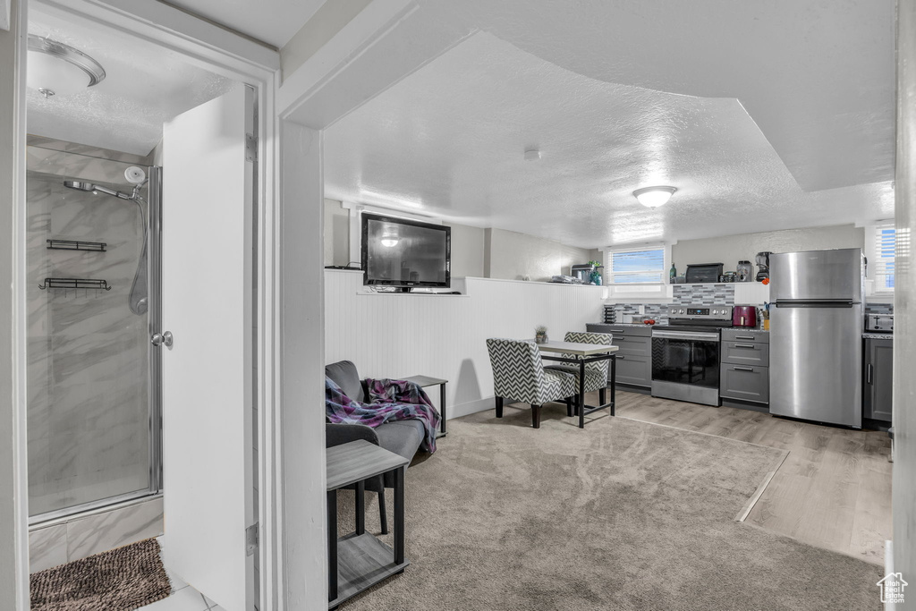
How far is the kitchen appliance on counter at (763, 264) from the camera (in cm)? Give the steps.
Edge pixels: (763, 251), (760, 281)
Physical size ≈ 38.0 cm
Size in pixels = sqrt((763 - 760)^2 + (281 - 251)^2) = 30 px
Focal length ≈ 420 px
Depth = focal length * physical size / size in pixels = 420 * 38.0 / 30 = 532.0 cm
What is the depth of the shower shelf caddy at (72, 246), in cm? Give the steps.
Edge pixels: (46, 244), (106, 247)
Physical size ≈ 35.4 cm
Size in pixels = sqrt((106 - 46)^2 + (247 - 244)^2) = 60 px
Depth = focal length * physical size / size in pixels = 420 * 35.4 / 60 = 247.8 cm
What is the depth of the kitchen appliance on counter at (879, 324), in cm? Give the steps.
Edge pixels: (865, 323), (893, 323)
Physical size ≈ 28.2 cm
Size in pixels = 893 - 865 = 28 px
Depth = focal length * physical size / size in pixels = 420 * 28.2 / 28 = 423.0 cm
